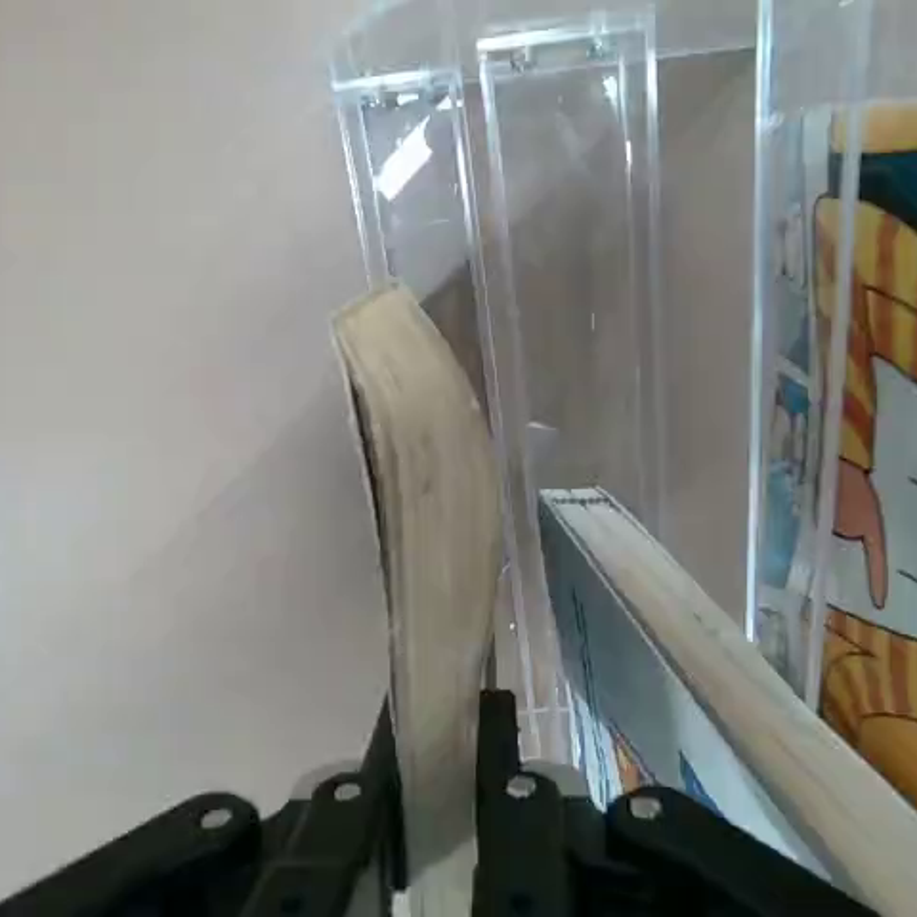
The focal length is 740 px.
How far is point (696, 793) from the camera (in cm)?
15.7
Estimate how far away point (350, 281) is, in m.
0.309
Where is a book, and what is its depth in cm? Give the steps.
Pixel: (421, 425)
Opposite edges: (399, 286), (473, 841)
Size in pixels = √((473 - 399)² + (841 - 286)²) = 560 px
Physical size ≈ 9.9 cm
Distance = focal length × physical size / size in pixels = 740 × 9.9 / 560 = 13.1 cm
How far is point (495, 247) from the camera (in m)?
0.303
